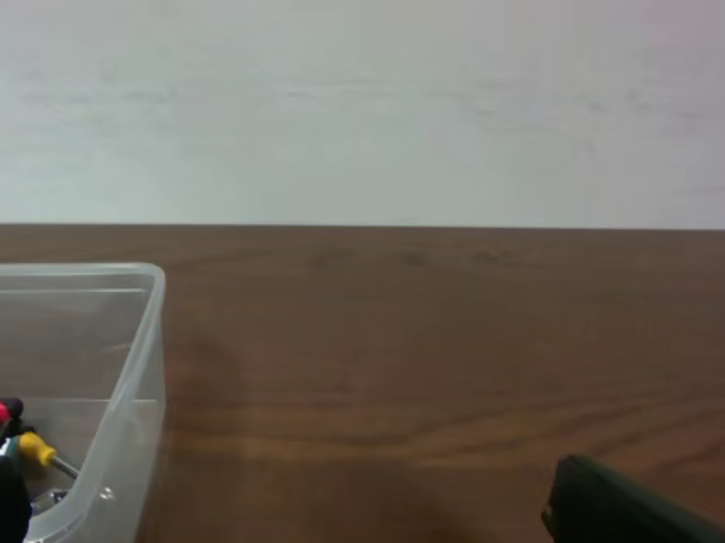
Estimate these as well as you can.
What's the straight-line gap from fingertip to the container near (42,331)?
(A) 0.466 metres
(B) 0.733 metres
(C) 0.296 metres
C
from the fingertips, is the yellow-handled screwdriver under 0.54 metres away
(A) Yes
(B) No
A
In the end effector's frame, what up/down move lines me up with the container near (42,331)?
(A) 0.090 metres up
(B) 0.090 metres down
B
